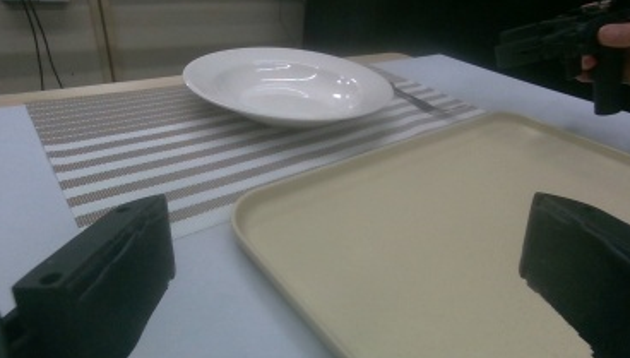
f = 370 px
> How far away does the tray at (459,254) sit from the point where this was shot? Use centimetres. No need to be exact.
23 cm
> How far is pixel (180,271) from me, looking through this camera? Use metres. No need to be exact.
0.20 m
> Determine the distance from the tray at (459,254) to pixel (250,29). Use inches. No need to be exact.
64 in
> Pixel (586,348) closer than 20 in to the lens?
Yes
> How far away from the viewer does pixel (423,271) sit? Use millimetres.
214 mm
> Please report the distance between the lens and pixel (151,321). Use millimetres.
168 mm
